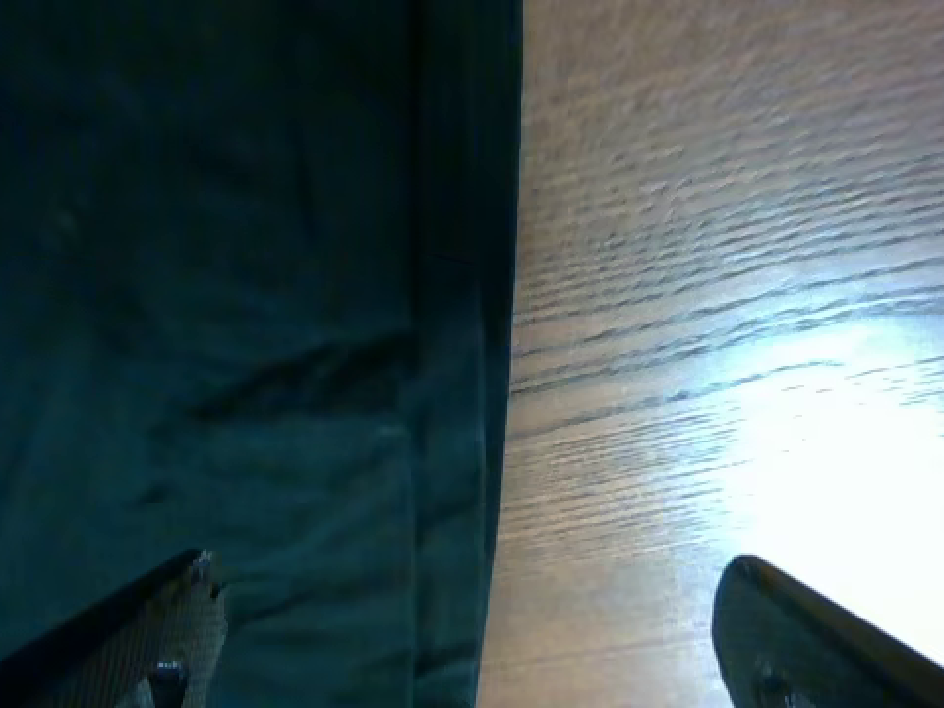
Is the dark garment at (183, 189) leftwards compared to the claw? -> Yes
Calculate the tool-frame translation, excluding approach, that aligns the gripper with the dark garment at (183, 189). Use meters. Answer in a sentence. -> The alignment correction needed for the dark garment at (183, 189) in gripper coordinates is 0.058 meters left and 0.048 meters up.
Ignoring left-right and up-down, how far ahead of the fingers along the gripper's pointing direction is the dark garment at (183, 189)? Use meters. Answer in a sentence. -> Along the gripper's pointing direction, the dark garment at (183, 189) lies ahead of the fingertips by 0.058 meters.
